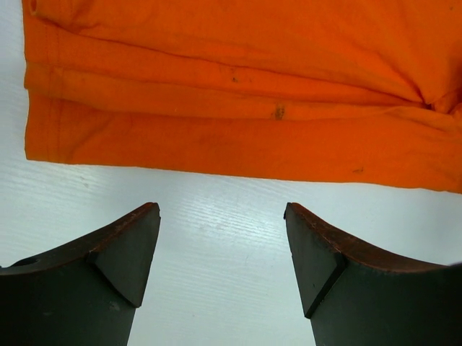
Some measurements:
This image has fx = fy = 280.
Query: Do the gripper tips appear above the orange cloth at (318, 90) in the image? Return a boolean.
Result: False.
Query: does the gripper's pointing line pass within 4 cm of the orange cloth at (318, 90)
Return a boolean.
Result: false
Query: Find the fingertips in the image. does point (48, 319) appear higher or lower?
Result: Point (48, 319) is lower in the image.
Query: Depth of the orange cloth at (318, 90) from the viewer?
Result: Roughly 26.3 cm from the viewpoint.
